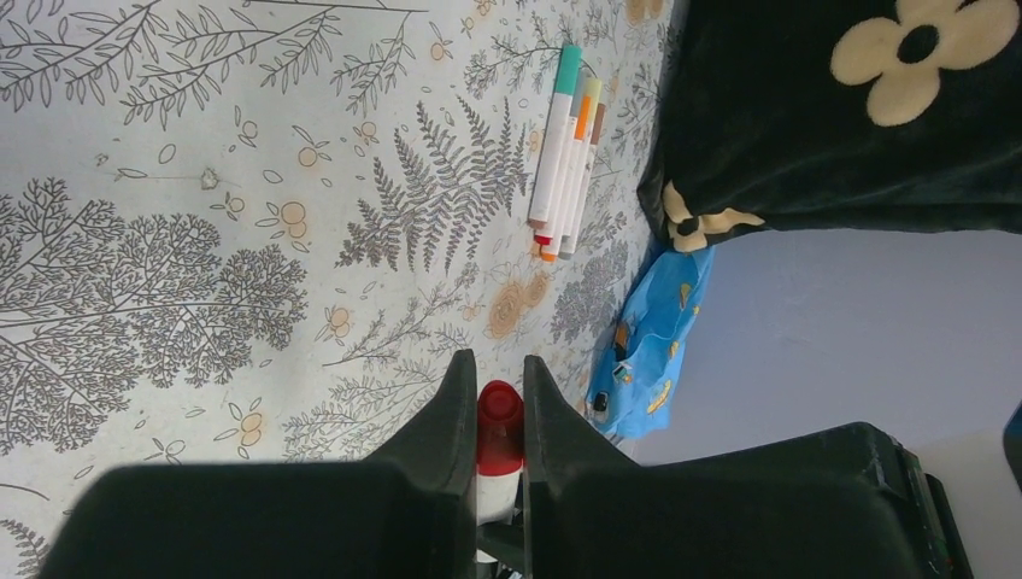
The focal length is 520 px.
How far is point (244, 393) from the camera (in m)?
0.224
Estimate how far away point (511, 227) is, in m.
0.358
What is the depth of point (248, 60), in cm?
18.4
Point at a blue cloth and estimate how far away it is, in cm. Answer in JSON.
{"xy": [640, 362], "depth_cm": 57.8}
